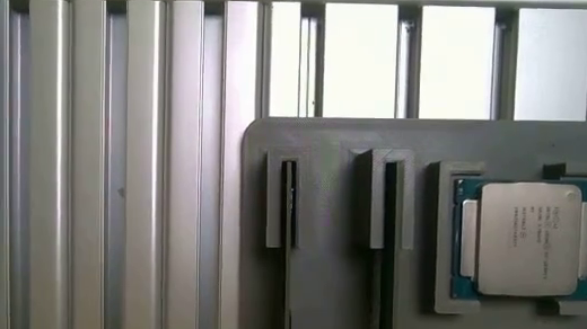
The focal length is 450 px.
A grasp on the square silver processor at [525, 238] requires a jaw opening of about 4 centimeters.
The direct distance between the flat grey holder plate at [327, 293] and the square silver processor at [525, 238] works out to 7 centimeters.
The distance from the camera to the square silver processor at [525, 238] is 16 centimeters.
The flat grey holder plate at [327, 293] is at a depth of 18 centimeters.
